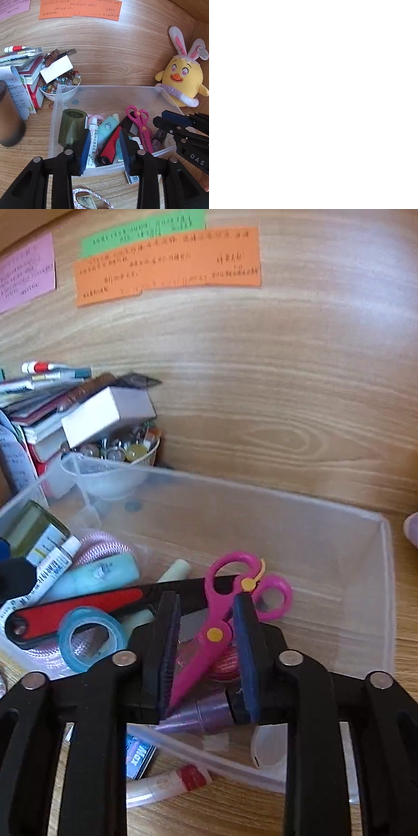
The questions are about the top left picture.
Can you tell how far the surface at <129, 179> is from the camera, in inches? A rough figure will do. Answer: 6
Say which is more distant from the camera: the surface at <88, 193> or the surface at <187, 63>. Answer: surface at <187, 63>
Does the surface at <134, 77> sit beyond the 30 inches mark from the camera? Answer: no
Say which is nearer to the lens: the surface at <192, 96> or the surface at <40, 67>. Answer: surface at <40, 67>
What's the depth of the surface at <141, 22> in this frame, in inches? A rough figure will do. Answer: 9
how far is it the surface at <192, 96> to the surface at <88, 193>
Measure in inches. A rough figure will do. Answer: 14
